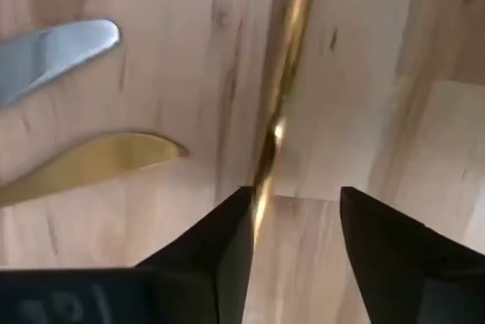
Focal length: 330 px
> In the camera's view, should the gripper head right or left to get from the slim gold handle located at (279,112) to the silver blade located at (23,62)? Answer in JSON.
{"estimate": "left"}
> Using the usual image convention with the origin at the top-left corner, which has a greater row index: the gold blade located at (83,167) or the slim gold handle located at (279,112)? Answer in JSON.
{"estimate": "the gold blade"}
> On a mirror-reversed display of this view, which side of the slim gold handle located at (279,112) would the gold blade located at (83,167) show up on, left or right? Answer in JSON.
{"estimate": "right"}
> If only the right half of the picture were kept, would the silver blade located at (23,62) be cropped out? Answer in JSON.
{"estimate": "yes"}
